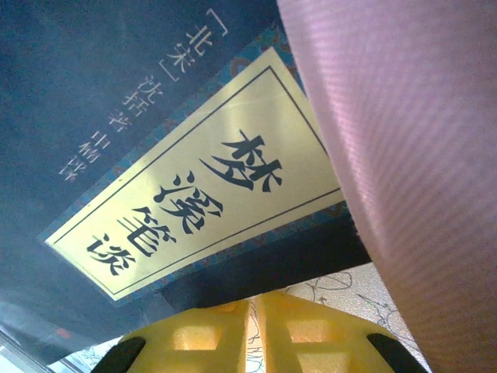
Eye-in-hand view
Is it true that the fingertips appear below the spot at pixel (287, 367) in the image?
no
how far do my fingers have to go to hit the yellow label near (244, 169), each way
0.3 cm left / 4.7 cm up / 0.8 cm back
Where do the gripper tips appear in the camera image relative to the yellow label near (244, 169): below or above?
below
